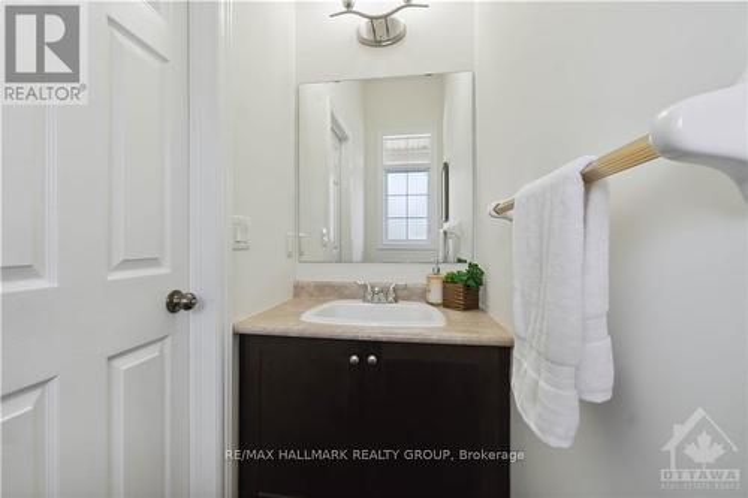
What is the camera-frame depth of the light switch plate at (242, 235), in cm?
112.0
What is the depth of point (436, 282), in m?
1.460
